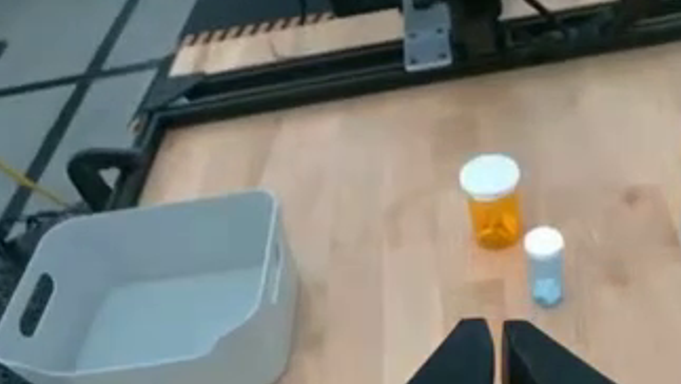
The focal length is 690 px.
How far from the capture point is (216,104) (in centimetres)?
77.9

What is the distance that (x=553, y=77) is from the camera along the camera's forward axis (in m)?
0.688

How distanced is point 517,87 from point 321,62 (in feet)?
0.742

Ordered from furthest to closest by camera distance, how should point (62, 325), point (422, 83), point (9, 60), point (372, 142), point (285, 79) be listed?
point (9, 60), point (285, 79), point (422, 83), point (372, 142), point (62, 325)

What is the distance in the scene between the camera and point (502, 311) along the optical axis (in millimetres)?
492

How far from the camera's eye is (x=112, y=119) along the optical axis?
8.296ft

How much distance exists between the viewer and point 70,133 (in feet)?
8.289

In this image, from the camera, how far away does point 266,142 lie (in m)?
0.731

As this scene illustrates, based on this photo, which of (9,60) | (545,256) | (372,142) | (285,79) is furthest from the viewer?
(9,60)

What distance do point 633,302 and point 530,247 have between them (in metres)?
0.091

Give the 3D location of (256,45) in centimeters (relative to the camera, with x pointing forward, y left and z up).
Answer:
(88.1, 10.1, 18.0)

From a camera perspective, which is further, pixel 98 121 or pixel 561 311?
pixel 98 121

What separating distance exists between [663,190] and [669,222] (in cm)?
3.7

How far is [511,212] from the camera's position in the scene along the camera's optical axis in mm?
516

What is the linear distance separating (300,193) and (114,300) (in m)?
0.186

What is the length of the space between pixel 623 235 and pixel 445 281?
0.475 ft

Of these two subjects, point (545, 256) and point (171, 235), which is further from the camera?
point (171, 235)

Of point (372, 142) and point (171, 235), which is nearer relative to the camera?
point (171, 235)

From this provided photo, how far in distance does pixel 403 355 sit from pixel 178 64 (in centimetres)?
54.9

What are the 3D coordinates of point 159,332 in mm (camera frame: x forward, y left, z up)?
(569, 144, -114)

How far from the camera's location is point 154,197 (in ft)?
2.345

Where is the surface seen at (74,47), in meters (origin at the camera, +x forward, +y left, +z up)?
(3.036, 1.083, 0.591)

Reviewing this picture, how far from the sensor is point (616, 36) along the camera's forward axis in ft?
2.246
